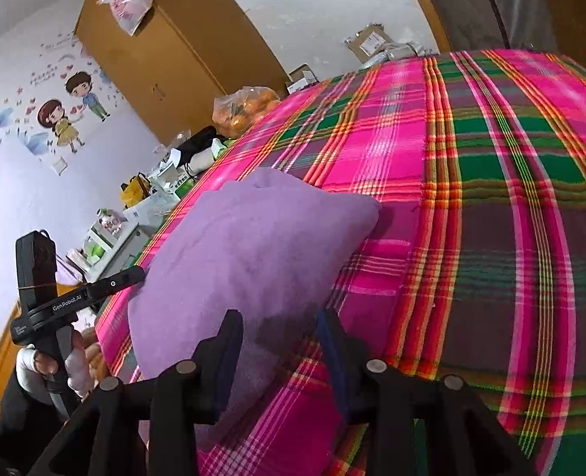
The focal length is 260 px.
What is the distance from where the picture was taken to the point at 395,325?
0.408 feet

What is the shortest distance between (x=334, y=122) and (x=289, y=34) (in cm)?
137.6

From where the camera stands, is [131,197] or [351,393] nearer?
[351,393]

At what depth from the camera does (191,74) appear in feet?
3.500

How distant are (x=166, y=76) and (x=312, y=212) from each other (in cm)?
146.3

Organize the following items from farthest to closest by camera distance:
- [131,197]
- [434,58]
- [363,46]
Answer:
[131,197]
[363,46]
[434,58]

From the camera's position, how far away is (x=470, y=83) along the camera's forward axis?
0.835 ft

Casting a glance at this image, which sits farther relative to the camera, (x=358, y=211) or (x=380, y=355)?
(x=358, y=211)

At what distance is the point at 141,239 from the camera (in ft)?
3.829

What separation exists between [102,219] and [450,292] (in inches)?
67.19

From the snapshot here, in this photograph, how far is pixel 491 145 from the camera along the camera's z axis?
167mm

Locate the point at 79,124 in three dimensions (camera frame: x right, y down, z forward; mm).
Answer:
(-1382, -766, 1175)

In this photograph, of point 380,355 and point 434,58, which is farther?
point 434,58

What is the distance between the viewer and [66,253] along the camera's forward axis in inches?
45.59

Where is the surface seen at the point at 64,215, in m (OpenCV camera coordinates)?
(-1.388, -0.155, 1.157)

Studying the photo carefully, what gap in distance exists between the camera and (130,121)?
4.794 ft

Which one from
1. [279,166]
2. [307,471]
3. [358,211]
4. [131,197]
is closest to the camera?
[307,471]

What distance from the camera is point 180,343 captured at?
0.463 ft

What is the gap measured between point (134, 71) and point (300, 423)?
1794mm

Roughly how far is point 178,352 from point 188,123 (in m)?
1.551

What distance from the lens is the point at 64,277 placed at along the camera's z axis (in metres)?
1.015

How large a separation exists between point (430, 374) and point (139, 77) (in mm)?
1790

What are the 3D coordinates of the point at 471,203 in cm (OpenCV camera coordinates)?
(12.0, -2.4, 14.6)
